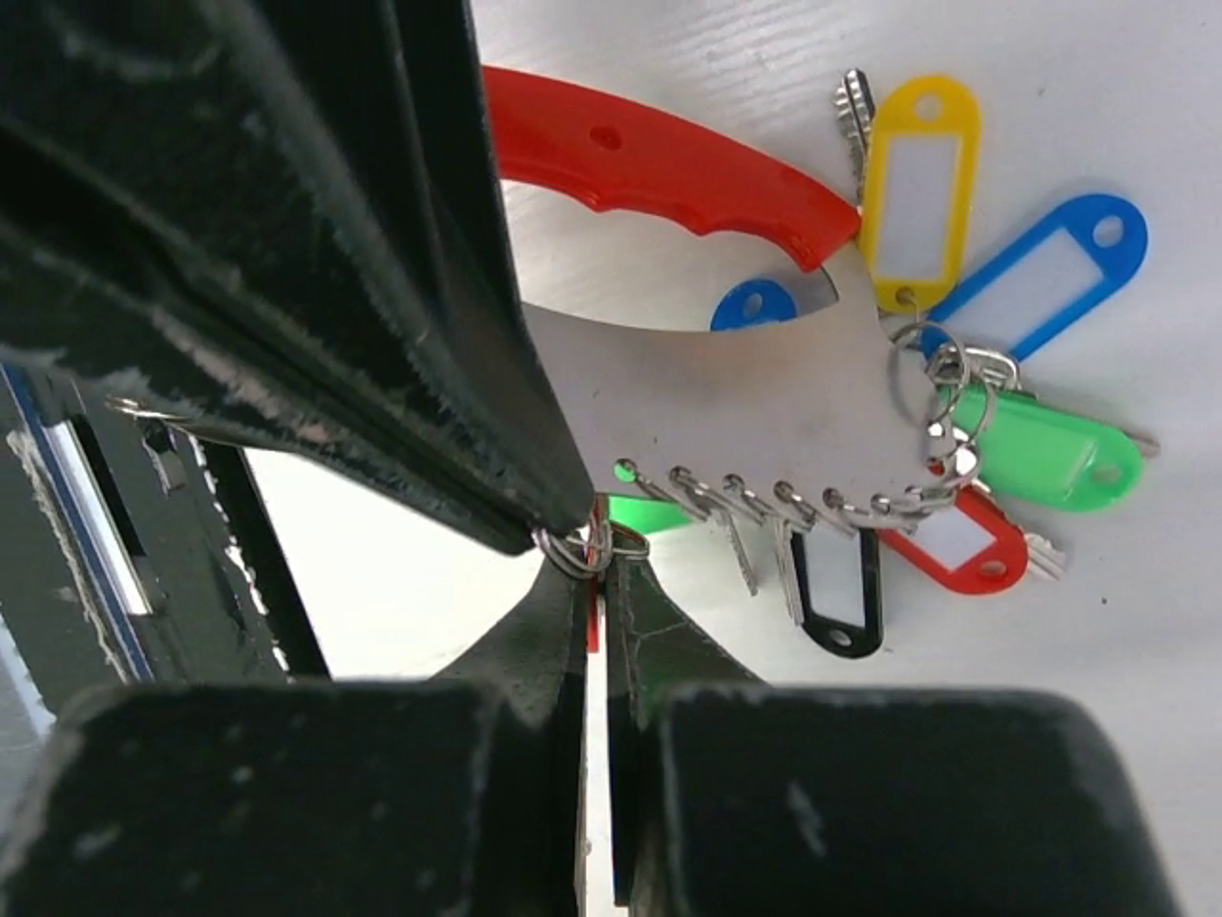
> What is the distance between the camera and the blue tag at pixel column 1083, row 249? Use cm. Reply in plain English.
The range from the camera to the blue tag at pixel column 1083, row 249 is 15.6 centimetres.
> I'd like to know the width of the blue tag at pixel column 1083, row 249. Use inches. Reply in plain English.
The span of the blue tag at pixel column 1083, row 249 from edge to edge is 0.9 inches.
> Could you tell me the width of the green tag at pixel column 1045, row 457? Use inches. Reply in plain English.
To grasp the green tag at pixel column 1045, row 457, the gripper must open about 0.8 inches.
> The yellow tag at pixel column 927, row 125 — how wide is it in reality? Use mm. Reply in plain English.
The yellow tag at pixel column 927, row 125 has a width of 22 millimetres.
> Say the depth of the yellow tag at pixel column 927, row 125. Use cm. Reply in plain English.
The range from the camera to the yellow tag at pixel column 927, row 125 is 15.7 centimetres.
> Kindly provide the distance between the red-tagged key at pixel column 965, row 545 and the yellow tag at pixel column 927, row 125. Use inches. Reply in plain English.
Measured in 3D, the distance from the red-tagged key at pixel column 965, row 545 to the yellow tag at pixel column 927, row 125 is 3.7 inches.
